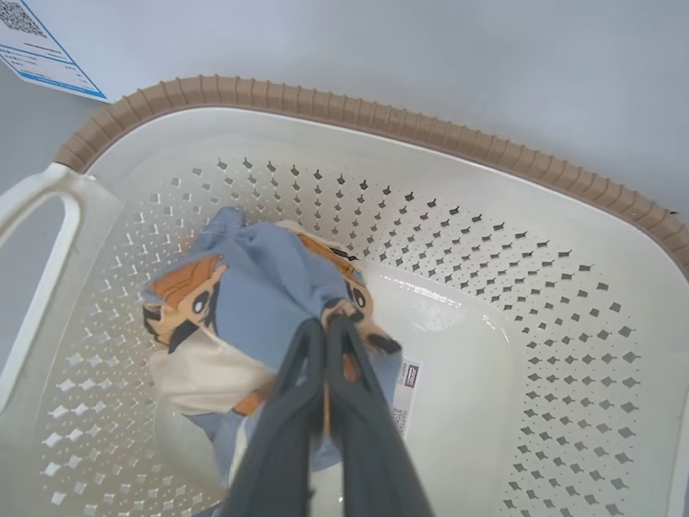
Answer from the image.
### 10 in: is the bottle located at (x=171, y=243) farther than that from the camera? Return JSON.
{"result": null}

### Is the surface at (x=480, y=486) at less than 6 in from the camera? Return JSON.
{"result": false}

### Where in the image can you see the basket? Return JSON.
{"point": [390, 117]}

